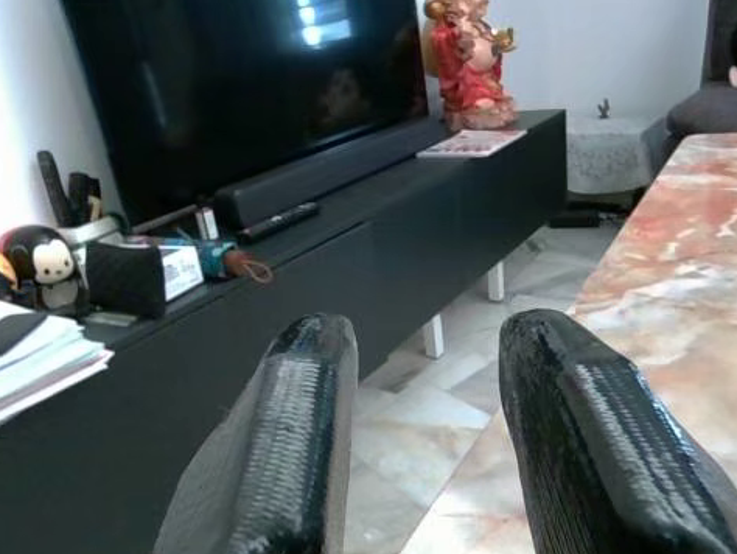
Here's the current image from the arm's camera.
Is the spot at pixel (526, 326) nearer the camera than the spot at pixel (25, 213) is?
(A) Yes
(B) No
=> (A)
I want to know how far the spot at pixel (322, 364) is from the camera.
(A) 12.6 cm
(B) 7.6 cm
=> (B)
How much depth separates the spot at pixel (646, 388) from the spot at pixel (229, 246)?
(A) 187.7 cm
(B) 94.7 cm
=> (B)
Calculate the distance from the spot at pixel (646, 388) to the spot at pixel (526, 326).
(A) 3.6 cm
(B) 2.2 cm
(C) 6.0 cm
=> (B)
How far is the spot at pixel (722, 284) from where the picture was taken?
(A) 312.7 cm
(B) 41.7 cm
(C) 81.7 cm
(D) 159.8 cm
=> (B)
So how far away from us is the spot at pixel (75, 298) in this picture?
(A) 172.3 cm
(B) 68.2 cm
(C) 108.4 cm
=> (C)
